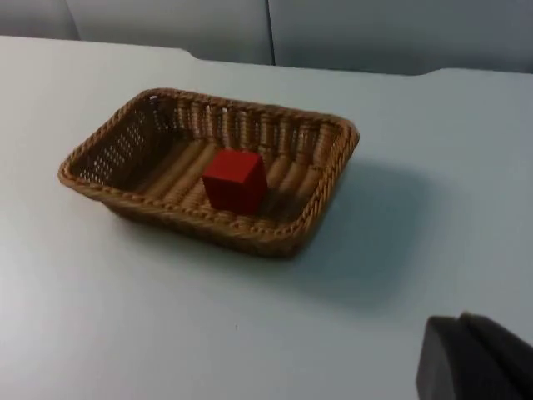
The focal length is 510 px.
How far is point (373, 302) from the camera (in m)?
0.47
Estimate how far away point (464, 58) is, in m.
0.76
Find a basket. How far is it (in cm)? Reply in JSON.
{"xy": [191, 218], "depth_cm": 48.9}
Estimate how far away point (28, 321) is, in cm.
50.0
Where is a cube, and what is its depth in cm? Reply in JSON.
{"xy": [234, 177], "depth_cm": 52.6}
